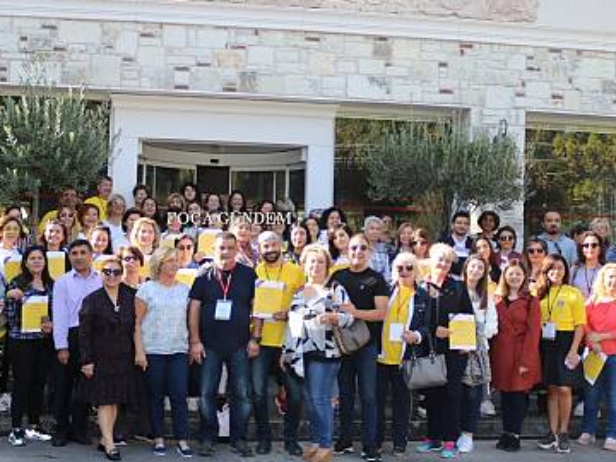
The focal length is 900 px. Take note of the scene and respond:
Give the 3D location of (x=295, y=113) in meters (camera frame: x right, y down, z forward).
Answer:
(-0.24, -2.11, 16.24)

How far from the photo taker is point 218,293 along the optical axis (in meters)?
8.01

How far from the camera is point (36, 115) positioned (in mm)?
12175

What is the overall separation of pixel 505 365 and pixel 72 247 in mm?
4225

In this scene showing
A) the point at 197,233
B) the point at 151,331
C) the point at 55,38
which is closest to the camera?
the point at 151,331

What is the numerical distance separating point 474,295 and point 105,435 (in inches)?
144

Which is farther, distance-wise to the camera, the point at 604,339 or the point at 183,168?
the point at 183,168

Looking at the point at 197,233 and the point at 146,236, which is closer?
the point at 146,236

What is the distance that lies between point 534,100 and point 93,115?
320 inches

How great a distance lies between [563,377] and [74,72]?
9723 millimetres

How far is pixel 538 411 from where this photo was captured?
10.0m

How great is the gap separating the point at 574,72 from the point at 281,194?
19.0 feet

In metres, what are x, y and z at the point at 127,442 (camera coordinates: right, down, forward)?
(-1.69, 1.98, 8.35)

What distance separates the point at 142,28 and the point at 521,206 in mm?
7454

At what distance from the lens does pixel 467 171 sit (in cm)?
1412

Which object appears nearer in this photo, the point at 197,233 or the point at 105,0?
the point at 197,233

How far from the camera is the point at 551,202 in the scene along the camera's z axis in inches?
684

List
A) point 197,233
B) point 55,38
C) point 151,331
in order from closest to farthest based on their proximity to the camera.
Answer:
point 151,331 < point 197,233 < point 55,38

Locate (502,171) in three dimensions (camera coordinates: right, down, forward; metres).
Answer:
(3.02, -0.93, 14.39)

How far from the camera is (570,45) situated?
1681 centimetres

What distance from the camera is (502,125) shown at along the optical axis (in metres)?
16.4

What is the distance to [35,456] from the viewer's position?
24.9 ft

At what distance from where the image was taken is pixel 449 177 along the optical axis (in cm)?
1408
